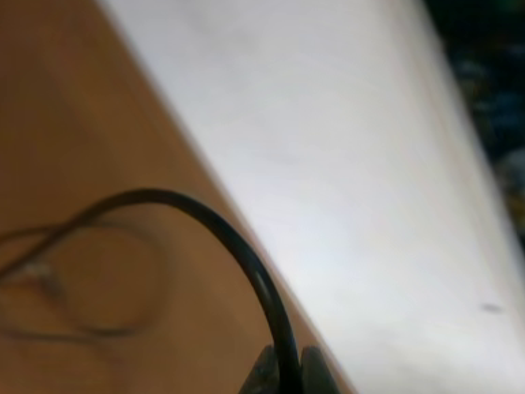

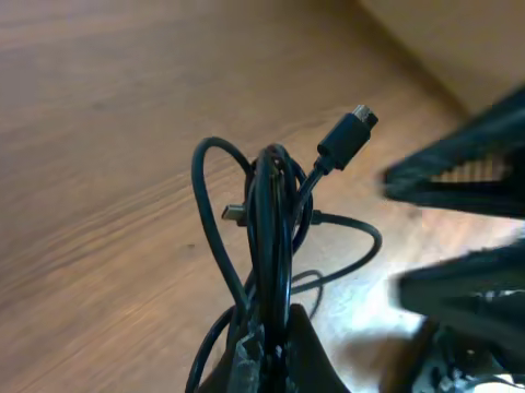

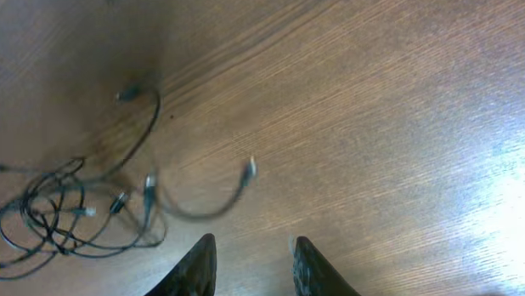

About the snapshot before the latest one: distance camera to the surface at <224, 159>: 46.8 cm
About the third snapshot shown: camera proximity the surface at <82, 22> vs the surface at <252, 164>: the surface at <252, 164>
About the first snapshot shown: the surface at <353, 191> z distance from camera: 66.3 cm
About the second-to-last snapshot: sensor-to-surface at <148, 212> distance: 39.4 cm
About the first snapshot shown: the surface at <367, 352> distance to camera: 82.3 cm
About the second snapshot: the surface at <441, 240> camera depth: 54.9 cm
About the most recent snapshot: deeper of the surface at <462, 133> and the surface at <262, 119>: the surface at <262, 119>
